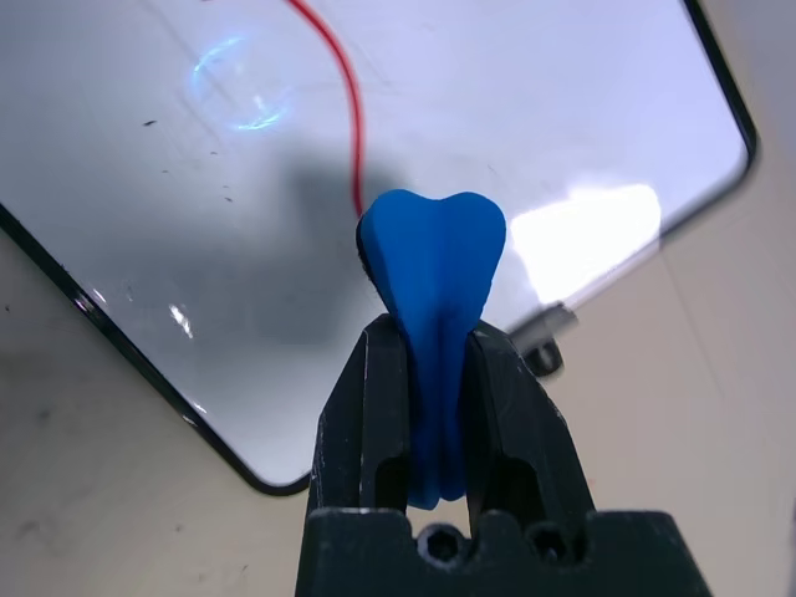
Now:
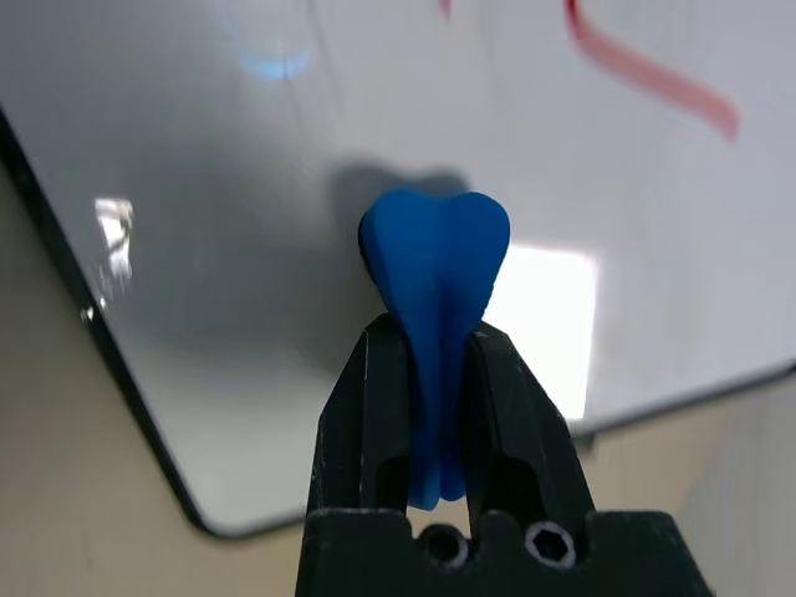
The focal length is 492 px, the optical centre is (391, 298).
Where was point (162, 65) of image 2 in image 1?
[110, 141]
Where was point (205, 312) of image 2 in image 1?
[207, 310]
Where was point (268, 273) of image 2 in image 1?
[240, 262]
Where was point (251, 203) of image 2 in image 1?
[207, 214]
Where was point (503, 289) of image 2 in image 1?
hidden
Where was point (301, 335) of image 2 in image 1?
[285, 302]
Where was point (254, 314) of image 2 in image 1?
[243, 298]
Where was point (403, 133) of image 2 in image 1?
[295, 116]
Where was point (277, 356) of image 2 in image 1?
[274, 326]
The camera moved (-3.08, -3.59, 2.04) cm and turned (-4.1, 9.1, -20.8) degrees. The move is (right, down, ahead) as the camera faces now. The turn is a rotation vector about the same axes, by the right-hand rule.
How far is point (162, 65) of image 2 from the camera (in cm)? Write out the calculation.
Same point in image 1: (110, 141)
Lens distortion: small
With the camera's turn undone = (110, 141) rotated by (4.1, -9.1, 20.8) degrees = (80, -36)
Disparity in y = -36 − 65 = -101 px
Pixels from centre = -36 − 298 = -334 px
Depth = (focal length × move down − pixels from centre × move ahead) ÷ disparity = (492 × (-3.59) − (-334) × 2.04) ÷ (-101) = (-1766.28 − (-681.36)) ÷ (-101) = -1084.92 ÷ (-101) = 10.7 cm
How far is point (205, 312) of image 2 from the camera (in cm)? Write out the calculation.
Same point in image 1: (207, 310)
Lens distortion: small
With the camera's turn undone = (207, 310) rotated by (4.1, -9.1, 20.8) degrees = (127, 189)
Disparity in y = 189 − 312 = -123 px
Pixels from centre = 189 − 298 = -109 px
Depth = (focal length × move down − pixels from centre × move ahead) ÷ disparity = (492 × (-3.59) − (-109) × 2.04) ÷ (-123) = (-1766.28 − (-222.36)) ÷ (-123) = -1543.92 ÷ (-123) = 12.6 cm
